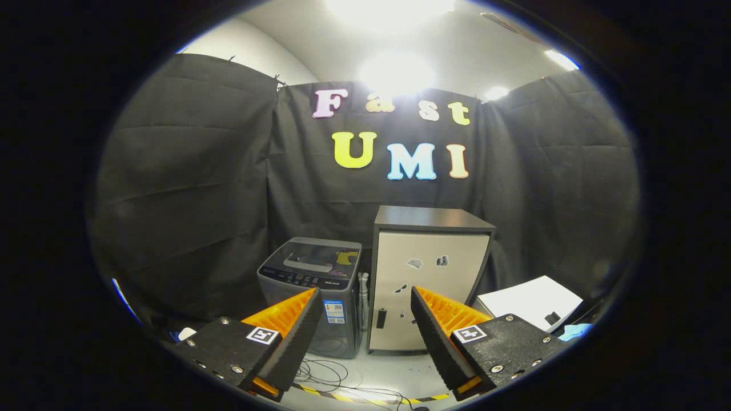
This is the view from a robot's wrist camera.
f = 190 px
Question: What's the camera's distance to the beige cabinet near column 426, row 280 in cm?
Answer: approximately 59.5 centimeters

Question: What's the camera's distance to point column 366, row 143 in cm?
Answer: approximately 125.4 centimeters

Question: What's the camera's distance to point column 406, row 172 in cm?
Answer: approximately 127.5 centimeters

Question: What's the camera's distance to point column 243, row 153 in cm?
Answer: approximately 87.9 centimeters

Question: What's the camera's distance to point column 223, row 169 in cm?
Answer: approximately 75.4 centimeters

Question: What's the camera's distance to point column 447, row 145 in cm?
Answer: approximately 122.8 centimeters

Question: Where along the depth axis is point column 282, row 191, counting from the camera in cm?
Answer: approximately 115.2 centimeters

